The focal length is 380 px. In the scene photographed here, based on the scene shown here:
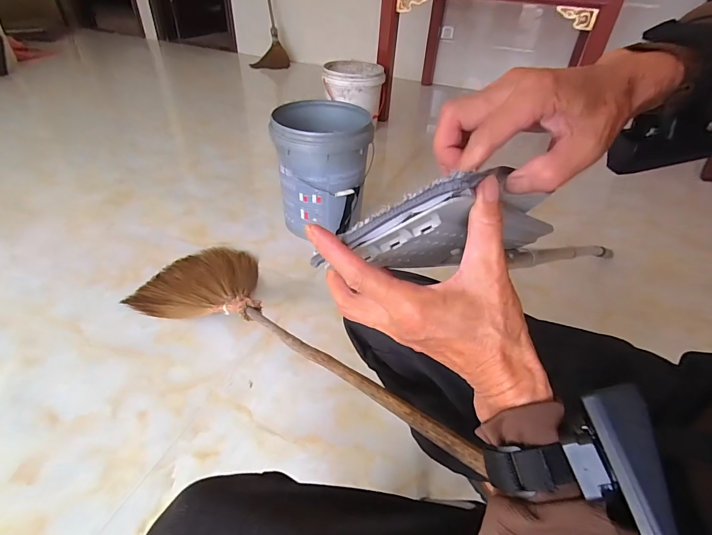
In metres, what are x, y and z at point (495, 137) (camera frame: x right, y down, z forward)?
(0.089, -0.083, 0.244)

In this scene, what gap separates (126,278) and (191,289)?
9.55 inches

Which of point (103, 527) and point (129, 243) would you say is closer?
point (103, 527)

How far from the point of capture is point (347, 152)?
1.116 meters

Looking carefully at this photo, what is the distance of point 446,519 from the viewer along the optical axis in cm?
31.5

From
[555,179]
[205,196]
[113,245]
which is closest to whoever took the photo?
[555,179]

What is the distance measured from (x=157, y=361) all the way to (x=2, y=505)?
1.104 feet

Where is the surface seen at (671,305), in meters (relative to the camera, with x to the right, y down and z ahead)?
(0.946, 0.114, 1.146)

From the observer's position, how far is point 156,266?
1.181m

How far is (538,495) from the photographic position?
0.213m

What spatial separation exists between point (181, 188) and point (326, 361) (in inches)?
50.23

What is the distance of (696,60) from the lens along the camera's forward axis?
0.250m

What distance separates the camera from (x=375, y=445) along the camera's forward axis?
30.21 inches

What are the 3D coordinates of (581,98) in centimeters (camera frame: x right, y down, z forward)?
(13.8, -10.3, 23.3)

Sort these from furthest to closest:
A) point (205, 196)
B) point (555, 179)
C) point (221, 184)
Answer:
1. point (221, 184)
2. point (205, 196)
3. point (555, 179)

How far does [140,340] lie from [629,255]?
1.534 meters

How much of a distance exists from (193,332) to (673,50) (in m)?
0.992

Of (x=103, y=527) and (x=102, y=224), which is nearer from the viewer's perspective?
(x=103, y=527)

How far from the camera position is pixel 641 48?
0.882ft

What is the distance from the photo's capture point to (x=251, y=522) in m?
0.255

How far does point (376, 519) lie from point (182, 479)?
0.577 metres

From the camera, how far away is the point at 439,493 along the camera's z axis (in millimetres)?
700
